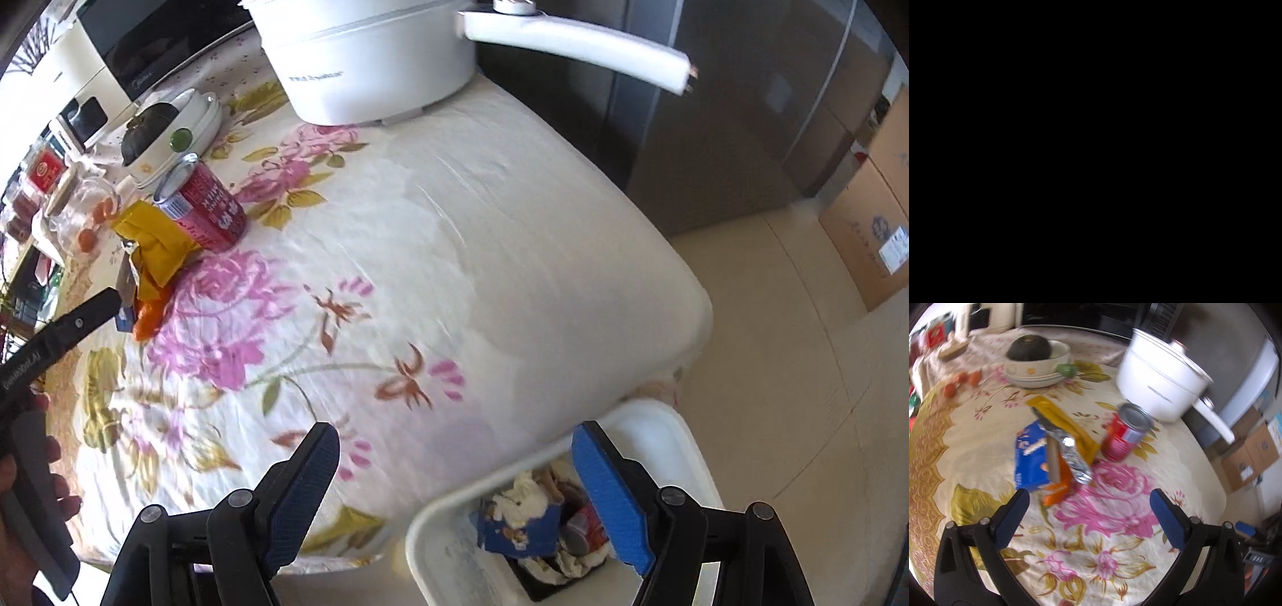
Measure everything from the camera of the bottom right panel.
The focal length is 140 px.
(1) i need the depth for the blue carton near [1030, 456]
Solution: roughly 160 millimeters
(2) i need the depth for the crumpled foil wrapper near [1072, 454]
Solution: roughly 158 millimeters
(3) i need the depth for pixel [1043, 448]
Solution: roughly 155 millimeters
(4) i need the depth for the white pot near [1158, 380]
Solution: roughly 240 millimeters
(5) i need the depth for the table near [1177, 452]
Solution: roughly 287 millimeters
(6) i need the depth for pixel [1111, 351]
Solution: roughly 396 millimeters
